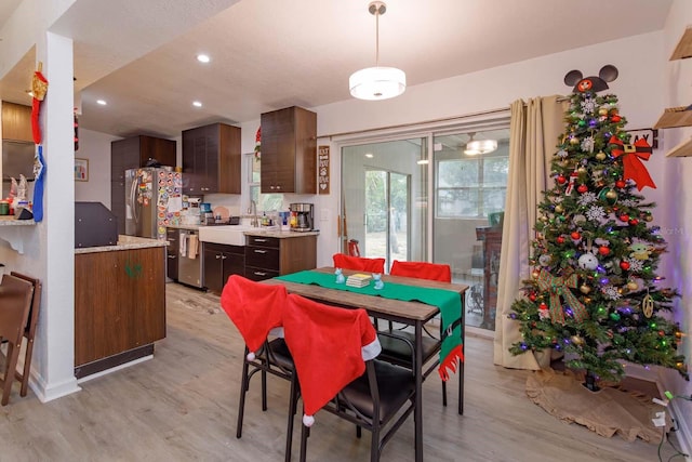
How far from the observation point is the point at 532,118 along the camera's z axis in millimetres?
2908

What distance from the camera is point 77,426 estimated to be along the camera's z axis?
2.01 meters

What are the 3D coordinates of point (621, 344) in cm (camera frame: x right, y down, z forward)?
(171, 70, 217)

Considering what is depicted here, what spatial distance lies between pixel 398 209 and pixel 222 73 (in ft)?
7.71

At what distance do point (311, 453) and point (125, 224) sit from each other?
5.74 m

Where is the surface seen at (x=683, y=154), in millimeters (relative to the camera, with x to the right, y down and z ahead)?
(1490, -338, 1542)

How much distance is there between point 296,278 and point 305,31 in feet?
6.09

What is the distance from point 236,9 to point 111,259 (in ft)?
6.50

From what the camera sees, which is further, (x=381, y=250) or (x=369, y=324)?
(x=381, y=250)

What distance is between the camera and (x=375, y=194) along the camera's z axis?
4328mm

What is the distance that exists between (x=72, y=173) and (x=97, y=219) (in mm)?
382

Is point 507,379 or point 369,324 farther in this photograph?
point 507,379

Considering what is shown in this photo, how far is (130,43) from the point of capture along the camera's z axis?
239cm

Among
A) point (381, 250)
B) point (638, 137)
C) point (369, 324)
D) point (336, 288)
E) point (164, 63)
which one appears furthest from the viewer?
point (381, 250)

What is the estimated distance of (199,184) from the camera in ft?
18.3

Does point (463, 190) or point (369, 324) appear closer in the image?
point (369, 324)

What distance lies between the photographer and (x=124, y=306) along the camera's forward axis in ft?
8.81

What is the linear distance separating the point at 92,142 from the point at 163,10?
18.1 ft

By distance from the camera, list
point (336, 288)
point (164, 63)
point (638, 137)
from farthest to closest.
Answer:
1. point (164, 63)
2. point (638, 137)
3. point (336, 288)

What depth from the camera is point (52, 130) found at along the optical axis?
88.7 inches

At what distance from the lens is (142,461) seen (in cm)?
174

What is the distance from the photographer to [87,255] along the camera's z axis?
246 cm

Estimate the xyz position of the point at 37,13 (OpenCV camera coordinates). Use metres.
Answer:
(-2.08, -1.46, 2.35)
